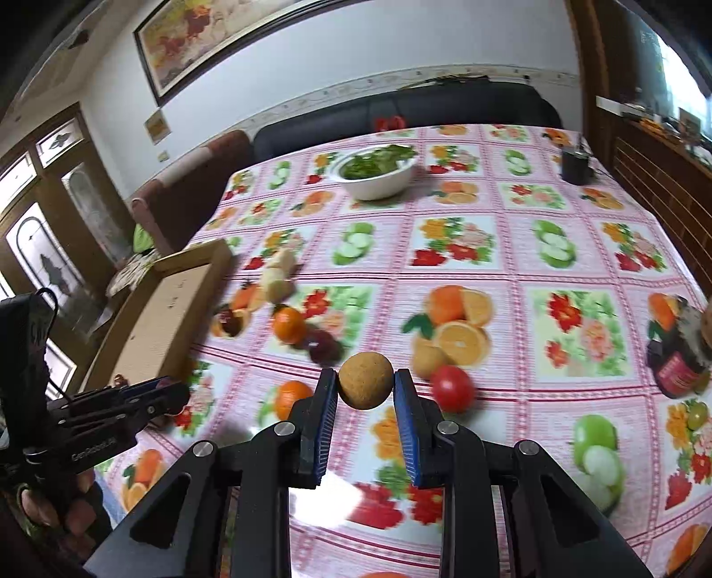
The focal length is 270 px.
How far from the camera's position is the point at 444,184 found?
40.2cm

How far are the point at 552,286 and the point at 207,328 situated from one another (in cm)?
39.3

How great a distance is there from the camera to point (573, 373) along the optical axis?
16.1 centimetres

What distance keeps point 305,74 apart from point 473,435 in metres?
1.97

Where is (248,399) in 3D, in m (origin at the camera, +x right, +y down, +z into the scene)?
(-0.104, 0.085, 0.224)

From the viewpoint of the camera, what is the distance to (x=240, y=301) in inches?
12.89

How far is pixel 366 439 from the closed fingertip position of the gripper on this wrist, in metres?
0.07

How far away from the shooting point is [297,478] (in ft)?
0.21

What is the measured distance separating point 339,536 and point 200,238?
0.59 m

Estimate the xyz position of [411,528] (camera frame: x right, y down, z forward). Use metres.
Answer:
(0.029, 0.136, 0.125)

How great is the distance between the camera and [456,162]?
0.43 meters

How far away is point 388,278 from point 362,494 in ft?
0.68

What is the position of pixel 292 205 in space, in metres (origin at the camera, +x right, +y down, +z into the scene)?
(-0.133, -0.189, 0.480)

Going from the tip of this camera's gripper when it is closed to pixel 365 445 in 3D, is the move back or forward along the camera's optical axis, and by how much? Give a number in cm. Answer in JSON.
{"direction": "forward", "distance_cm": 4.5}

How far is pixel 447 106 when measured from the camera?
1.09 metres

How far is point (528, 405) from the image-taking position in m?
0.16

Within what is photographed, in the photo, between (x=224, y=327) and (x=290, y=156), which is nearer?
(x=224, y=327)

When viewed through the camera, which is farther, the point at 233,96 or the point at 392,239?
the point at 233,96

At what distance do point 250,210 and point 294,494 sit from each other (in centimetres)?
53.6

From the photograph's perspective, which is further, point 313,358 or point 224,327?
point 224,327

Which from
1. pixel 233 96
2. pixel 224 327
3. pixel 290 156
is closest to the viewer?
pixel 224 327

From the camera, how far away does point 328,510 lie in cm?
14.4

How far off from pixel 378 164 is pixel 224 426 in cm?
40.4

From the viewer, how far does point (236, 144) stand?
1500mm

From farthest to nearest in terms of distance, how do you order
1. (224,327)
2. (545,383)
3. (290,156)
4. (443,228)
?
(290,156) → (443,228) → (224,327) → (545,383)

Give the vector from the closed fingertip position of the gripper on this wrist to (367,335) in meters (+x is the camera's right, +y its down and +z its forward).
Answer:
(0.003, -0.010, 0.113)

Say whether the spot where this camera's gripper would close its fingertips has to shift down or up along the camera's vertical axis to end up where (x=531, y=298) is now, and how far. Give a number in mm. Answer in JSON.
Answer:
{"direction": "up", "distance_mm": 43}
